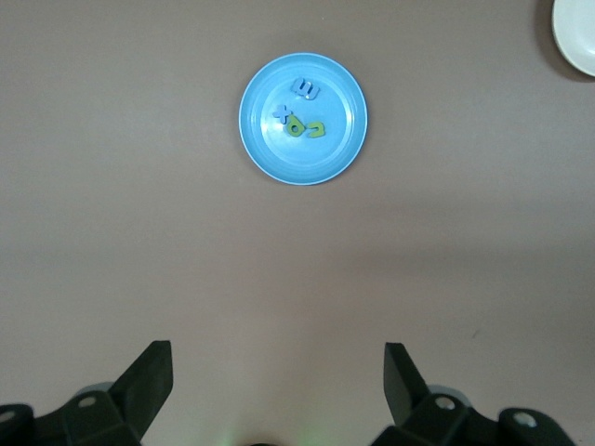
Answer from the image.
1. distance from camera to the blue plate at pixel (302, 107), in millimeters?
~574 millimeters
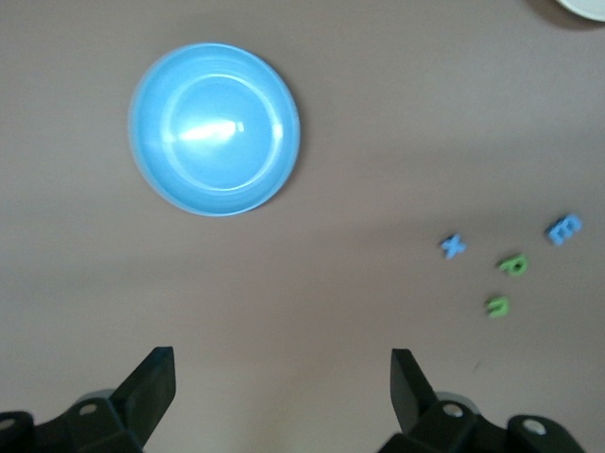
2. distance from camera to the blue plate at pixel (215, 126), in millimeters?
~452 millimeters
